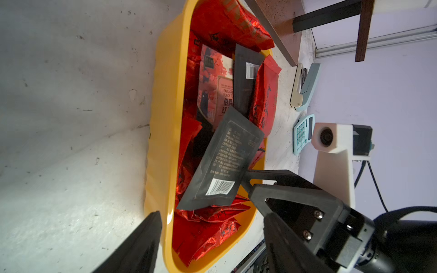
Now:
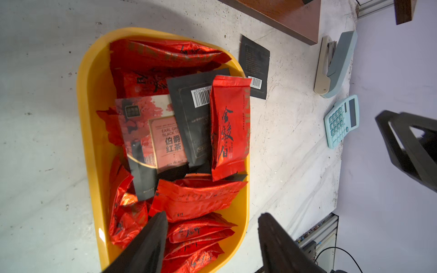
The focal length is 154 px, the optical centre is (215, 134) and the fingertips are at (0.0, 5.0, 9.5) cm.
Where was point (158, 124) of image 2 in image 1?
[223, 82]
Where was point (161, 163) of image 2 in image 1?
[217, 122]
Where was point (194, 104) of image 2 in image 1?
[246, 75]
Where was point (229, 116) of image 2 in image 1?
[268, 93]
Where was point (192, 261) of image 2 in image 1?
[222, 229]
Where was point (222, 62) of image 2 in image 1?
[262, 48]
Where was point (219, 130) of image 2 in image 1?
[264, 102]
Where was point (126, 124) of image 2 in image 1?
[203, 72]
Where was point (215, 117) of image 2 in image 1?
[261, 90]
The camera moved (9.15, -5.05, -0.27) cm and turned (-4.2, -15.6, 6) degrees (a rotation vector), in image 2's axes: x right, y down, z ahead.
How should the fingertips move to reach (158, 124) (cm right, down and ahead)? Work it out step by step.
Match in image 1: (223, 82)
Lens distortion: small
Corrected for the turn = (223, 82) rotated by (4.2, 15.6, -6) degrees = (261, 63)
Parallax in x = 261 − 158 = 103 px
Pixels from centre = 261 − 215 = 46 px
Depth = (focal length × move right − pixels from centre × move ahead) ÷ parallax = (154 × 9.15 − 46 × (-0.27)) ÷ 103 = (1409.1 − (-12.42)) ÷ 103 = 1421.52 ÷ 103 = 13.8 cm
Right of the camera = (x − centre x) × depth ÷ focal length = (158 − 215) × 13.8 ÷ 154 = -5.1 cm
Down from the camera = (y − centre y) × depth ÷ focal length = (124 − 134) × 13.8 ÷ 154 = -0.9 cm
From the fingertips = (right, down, depth) − fingertips = (-5.1, -0.9, 13.8) − (0.0, 5.0, 9.5) = (-5.1, -5.9, 4.3) cm
Between the fingers? no
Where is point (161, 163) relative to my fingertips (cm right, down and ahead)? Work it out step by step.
Match in image 1: (217, 122)
Lens distortion: small
Corrected for the turn = (217, 122) rotated by (4.2, 15.6, -6) degrees = (258, 107)
Parallax in x = 258 − 161 = 97 px
Pixels from centre = 258 − 215 = 43 px
Depth = (focal length × move right − pixels from centre × move ahead) ÷ parallax = (154 × 9.15 − 43 × (-0.27)) ÷ 97 = (1409.1 − (-11.61)) ÷ 97 = 1420.71 ÷ 97 = 14.6 cm
Right of the camera ≈ -5.0 cm
Down from the camera ≈ 2.6 cm
From the fingertips = (right, down, depth) − fingertips = (-5.0, 2.6, 14.6) − (0.0, 5.0, 9.5) = (-5.0, -2.4, 5.1) cm
Between the fingers? no
